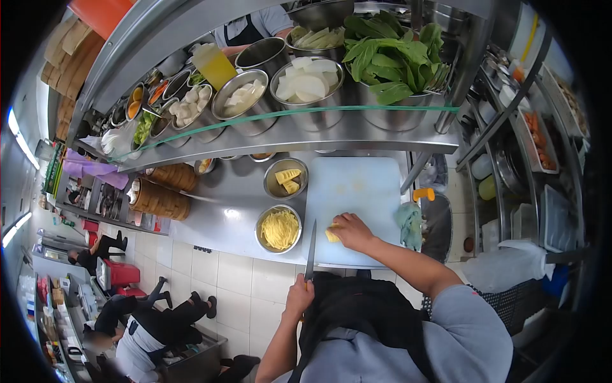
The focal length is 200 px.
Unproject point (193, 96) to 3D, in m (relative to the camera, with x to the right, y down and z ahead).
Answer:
(-0.230, -0.219, 0.340)

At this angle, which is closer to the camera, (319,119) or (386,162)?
(319,119)

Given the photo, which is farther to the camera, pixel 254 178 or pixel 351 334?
pixel 254 178

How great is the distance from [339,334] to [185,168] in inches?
37.22

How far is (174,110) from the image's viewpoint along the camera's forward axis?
1.138ft

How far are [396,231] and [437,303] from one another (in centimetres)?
35.1

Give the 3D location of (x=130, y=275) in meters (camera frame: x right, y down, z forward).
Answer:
(-2.316, 1.083, 1.782)

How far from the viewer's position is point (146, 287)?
1763 mm

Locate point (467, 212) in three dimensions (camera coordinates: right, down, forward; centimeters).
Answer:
(131.5, 12.2, 110.6)

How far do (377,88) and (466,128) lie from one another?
1.667 meters

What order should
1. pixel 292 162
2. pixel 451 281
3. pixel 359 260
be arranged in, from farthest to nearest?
pixel 292 162, pixel 359 260, pixel 451 281

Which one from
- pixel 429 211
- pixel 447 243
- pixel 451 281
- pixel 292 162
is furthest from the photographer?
pixel 429 211

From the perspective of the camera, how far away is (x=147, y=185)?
0.683m

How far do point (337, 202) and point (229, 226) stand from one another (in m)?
0.485

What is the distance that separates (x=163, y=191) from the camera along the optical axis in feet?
2.489

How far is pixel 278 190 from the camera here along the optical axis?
2.523 feet

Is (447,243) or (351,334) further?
(447,243)

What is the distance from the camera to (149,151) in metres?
0.535

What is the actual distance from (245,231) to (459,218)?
1597 millimetres

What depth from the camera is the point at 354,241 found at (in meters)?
0.562

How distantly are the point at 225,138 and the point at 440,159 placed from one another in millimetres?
1174

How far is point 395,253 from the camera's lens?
47.9cm

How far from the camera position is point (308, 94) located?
0.252 m
